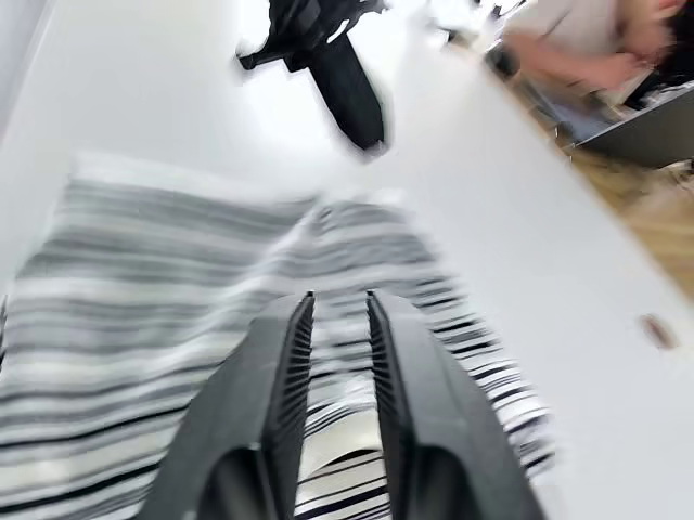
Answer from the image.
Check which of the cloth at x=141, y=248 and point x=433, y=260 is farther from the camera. Point x=433, y=260
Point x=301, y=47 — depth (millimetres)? 197 mm
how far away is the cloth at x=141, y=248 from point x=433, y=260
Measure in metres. 0.233 m
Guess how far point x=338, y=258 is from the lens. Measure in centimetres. 26.7 cm
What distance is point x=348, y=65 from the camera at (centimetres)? 20.8 cm
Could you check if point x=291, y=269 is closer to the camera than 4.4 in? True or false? False
